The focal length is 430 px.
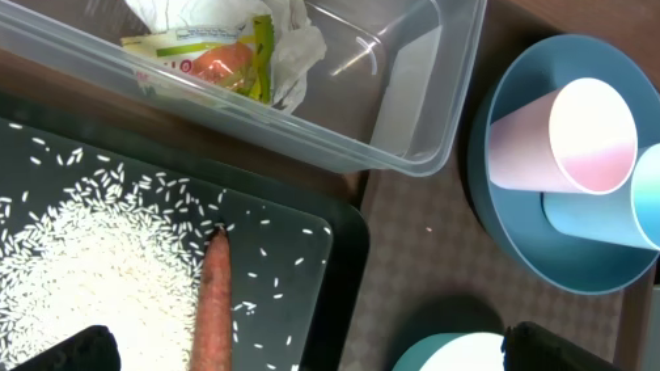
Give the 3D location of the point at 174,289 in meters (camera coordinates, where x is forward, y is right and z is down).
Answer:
(0.263, -0.099, 0.066)

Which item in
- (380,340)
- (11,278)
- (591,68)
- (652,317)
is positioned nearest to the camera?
(11,278)

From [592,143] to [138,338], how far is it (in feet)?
1.092

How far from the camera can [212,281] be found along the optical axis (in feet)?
0.843

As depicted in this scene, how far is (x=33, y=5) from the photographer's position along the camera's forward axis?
249 millimetres

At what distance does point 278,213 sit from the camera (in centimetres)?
29.3

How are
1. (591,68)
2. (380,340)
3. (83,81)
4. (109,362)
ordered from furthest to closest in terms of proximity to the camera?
(591,68), (380,340), (83,81), (109,362)

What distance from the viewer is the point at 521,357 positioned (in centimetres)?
8.8

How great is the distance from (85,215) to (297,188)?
0.132 meters

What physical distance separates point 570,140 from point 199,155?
260 mm

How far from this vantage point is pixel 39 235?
0.240 m

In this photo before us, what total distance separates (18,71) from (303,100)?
0.588 feet

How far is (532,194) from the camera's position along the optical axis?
0.369 m

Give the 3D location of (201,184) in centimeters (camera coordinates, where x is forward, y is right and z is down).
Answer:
(27.6, -8.5, -0.1)

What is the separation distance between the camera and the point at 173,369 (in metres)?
0.258

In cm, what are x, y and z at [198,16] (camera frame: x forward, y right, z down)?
(25.3, -7.9, -10.1)

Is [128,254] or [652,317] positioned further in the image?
[652,317]

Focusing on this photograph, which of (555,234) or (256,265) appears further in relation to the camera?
(555,234)

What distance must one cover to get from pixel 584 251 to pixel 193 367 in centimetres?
32.6

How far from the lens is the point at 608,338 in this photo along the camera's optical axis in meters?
0.393

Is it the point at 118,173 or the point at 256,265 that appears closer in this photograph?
the point at 118,173

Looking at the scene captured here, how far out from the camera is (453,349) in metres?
0.279

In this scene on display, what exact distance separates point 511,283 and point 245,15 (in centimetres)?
29.2
